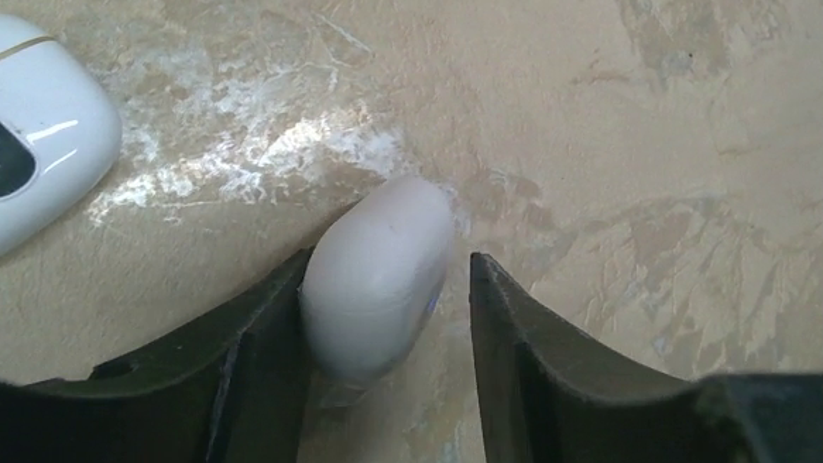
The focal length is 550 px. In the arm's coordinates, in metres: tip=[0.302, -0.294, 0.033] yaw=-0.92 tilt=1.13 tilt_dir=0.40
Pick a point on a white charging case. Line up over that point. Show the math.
White charging case: pixel (40, 120)
Spot straight below the gripper: (393, 264)
Gap right in the picture ≈ -0.083 m
Gap up in the picture ≈ 0.027 m
Picture right, in the arm's axes = (cos(yaw), sin(yaw)) = (cos(-0.92), sin(-0.92)) = (0.606, -0.796)
Picture up, in the arm's axes = (-sin(yaw), cos(yaw)) = (0.796, 0.606)
Move = gap right × picture right + gap up × picture up = -0.083 × (0.606, -0.796) + 0.027 × (0.796, 0.606) = (-0.029, 0.082) m
Target = tip + move = (0.302, -0.294) + (-0.029, 0.082) = (0.273, -0.212) m
Distance to move = √((-0.029)² + 0.082²) = 0.087 m
Lined up already (within 0.02 m)? 0.087 ≥ 0.02, so no
